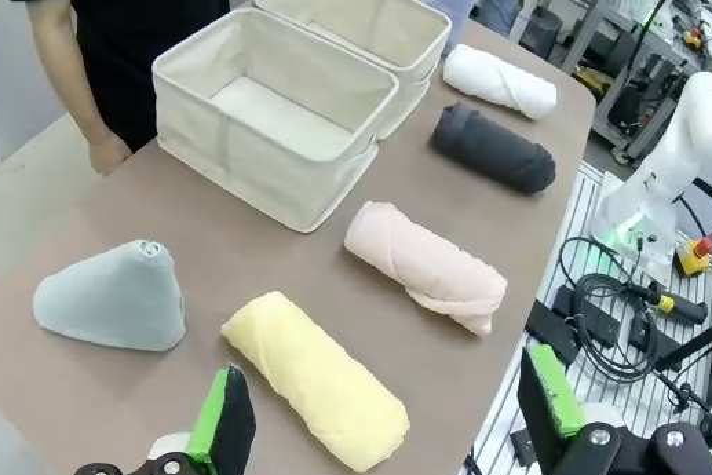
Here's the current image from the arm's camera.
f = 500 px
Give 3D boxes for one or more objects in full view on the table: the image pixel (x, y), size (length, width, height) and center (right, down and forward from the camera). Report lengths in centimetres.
light blue rolled towel: [128, 295]; [18.0, 5.3, 15.5]; [-26.3, 6.7, 46.1] cm
pink rolled towel: [444, 278]; [21.3, 6.8, 7.4]; [8.4, 4.7, 62.3] cm

